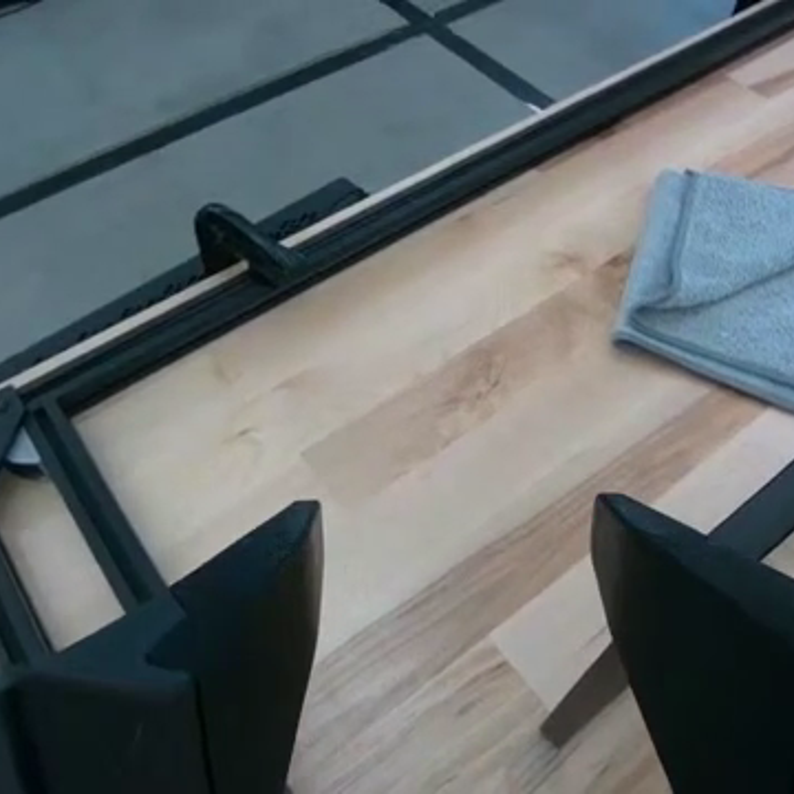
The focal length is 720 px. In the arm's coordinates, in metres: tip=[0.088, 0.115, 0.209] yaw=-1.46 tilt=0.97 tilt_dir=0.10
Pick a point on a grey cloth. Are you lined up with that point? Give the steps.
Grey cloth: at (762, 283)
Where the gripper would land if it went straight down: (406, 773)
Offset right in the picture ≈ 0.217 m
Offset up in the picture ≈ 0.262 m
Picture right, in the arm's axes = (cos(yaw), sin(yaw)) = (cos(-1.46), sin(-1.46)) = (0.111, -0.994)
Picture up, in the arm's axes = (-sin(yaw), cos(yaw)) = (0.994, 0.111)
Move = offset right × picture right + offset up × picture up = 0.217 × (0.111, -0.994) + 0.262 × (0.994, 0.111) = (0.285, -0.187) m
New position = tip + move = (0.088, 0.115) + (0.285, -0.187) = (0.373, -0.072) m
Distance to move = √(0.285² + (-0.187)²) = 0.341 m
Lined up (within 0.02 m)? 0.341 ≥ 0.02, so no
